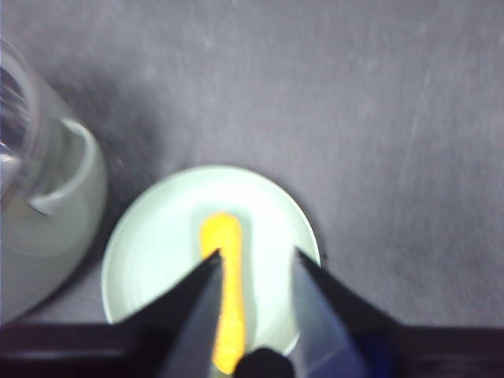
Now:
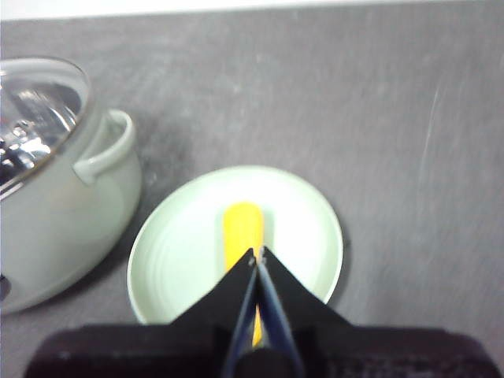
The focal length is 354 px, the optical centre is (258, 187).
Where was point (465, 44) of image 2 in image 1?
[465, 9]
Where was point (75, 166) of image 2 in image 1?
[32, 202]
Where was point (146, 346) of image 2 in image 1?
on the gripper
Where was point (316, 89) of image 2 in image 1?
[301, 55]
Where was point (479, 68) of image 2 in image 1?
[476, 45]
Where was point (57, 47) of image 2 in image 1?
out of view
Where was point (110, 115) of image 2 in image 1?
[65, 125]
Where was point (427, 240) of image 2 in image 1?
[399, 256]
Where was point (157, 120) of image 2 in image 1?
[117, 82]
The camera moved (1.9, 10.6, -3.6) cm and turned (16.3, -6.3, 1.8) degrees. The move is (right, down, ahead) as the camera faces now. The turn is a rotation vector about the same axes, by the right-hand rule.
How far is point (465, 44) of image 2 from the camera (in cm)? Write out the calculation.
Same point in image 1: (465, 9)
Lens distortion: small
Without the rotation = (465, 9) rotated by (-16.3, 6.3, -1.8) degrees = (493, 108)
Parallax in y = 108 − 44 = 64 px
Pixels from centre = 108 − 187 = -79 px
Depth = (focal length × move down − pixels from centre × move ahead) ÷ parallax = (354 × 10.6 − (-79) × (-3.6)) ÷ 64 = (3752.4 − 284.4) ÷ 64 = 3468 ÷ 64 = 54.2 cm
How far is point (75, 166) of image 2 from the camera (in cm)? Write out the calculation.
Same point in image 1: (32, 202)
Lens distortion: small
Without the rotation = (32, 202) rotated by (-16.3, 6.3, -1.8) degrees = (75, 309)
Parallax in y = 309 − 166 = 143 px
Pixels from centre = 309 − 187 = 122 px
Depth = (focal length × move down − pixels from centre × move ahead) ÷ parallax = (354 × 10.6 − 122 × (-3.6)) ÷ 143 = (3752.4 − (-439.2)) ÷ 143 = 4191.6 ÷ 143 = 29.3 cm
